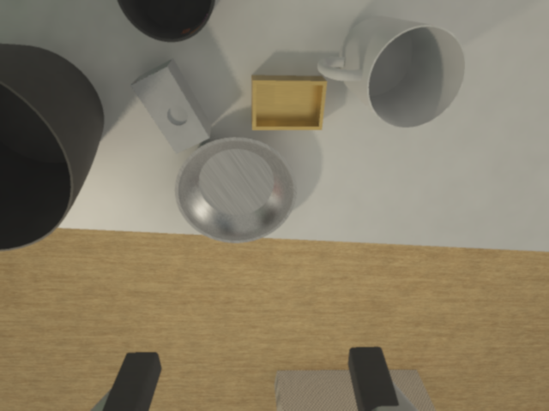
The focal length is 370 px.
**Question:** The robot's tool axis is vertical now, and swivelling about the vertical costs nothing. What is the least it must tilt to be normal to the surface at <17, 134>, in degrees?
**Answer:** Around 0°.

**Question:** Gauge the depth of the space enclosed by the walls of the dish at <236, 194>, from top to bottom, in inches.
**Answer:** Around 1 inch.

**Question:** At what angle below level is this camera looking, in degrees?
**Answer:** Around 58°.

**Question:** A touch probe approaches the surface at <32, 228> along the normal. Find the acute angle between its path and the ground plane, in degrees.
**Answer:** Around 4°.

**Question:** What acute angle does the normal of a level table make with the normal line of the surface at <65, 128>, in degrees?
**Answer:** Around 87°.

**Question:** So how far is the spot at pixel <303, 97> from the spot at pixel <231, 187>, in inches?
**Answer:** Around 6 inches.

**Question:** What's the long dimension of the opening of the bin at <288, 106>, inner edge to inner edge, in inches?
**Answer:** Around 3 inches.

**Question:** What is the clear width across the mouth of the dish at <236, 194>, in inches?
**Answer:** Around 6 inches.

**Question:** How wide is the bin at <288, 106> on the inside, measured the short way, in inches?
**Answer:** Around 2 inches.

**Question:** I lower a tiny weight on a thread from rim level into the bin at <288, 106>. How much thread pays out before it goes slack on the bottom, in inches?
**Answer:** Around 1 inch.

